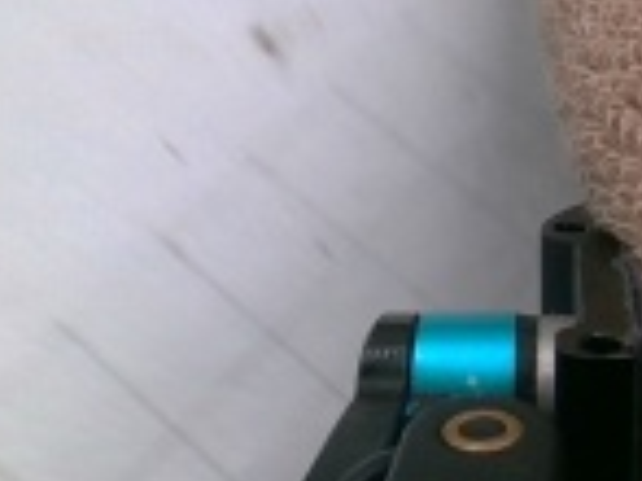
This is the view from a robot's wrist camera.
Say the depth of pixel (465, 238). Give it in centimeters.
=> The depth is 15.7 centimeters.
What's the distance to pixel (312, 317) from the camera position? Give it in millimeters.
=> About 153 millimeters from the camera.
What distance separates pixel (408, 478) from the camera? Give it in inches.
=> I'd estimate 2.6 inches.
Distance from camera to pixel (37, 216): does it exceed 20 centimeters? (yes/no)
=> no
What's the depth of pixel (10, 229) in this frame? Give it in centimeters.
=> 16.6 centimeters from the camera.
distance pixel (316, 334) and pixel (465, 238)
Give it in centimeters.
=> Approximately 2.9 centimeters.
